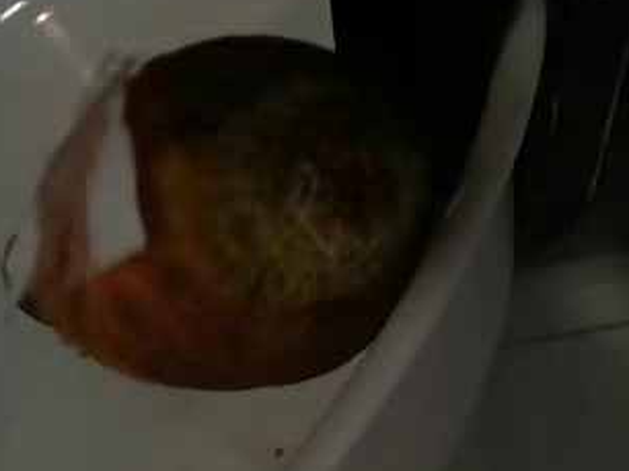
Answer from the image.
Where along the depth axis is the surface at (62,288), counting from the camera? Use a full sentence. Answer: The z-distance from the camera to the surface at (62,288) is 8.1 cm.
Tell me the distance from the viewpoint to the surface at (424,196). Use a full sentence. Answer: The distance between the lens and the surface at (424,196) is 7.4 cm.
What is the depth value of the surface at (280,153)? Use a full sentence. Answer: From where the picture was taken, the surface at (280,153) is about 7.0 cm away.
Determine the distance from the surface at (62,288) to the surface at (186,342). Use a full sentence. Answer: Measured in 3D, the distance from the surface at (62,288) to the surface at (186,342) is 1.5 cm.
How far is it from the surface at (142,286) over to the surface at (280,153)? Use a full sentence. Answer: distance from the surface at (142,286) to the surface at (280,153) is roughly 1.7 cm
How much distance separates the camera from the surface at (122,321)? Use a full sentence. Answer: In camera coordinates, the surface at (122,321) has a depth of 7.6 cm.
